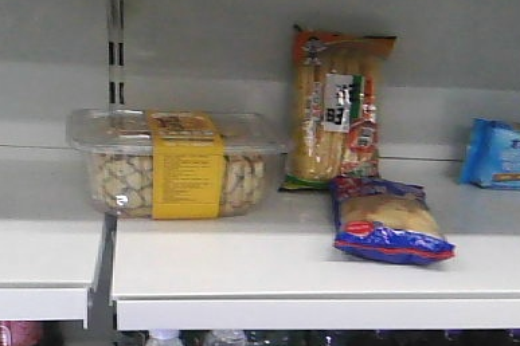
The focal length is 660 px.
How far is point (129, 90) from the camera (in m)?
0.866
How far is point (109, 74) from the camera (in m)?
0.855
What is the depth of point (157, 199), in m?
0.707
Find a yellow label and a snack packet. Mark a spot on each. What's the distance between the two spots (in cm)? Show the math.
Yellow label: pixel (188, 142), depth ≈ 68.3 cm
Snack packet: pixel (384, 223), depth ≈ 67.2 cm
Difference in the image plane ≈ 21.6 cm
Depth difference = 68.3 - 67.2 = 1.1 cm
Distance = √(difference in the image plane² + depth difference²) = √(21.6² + 1.1²) = 21.6 cm
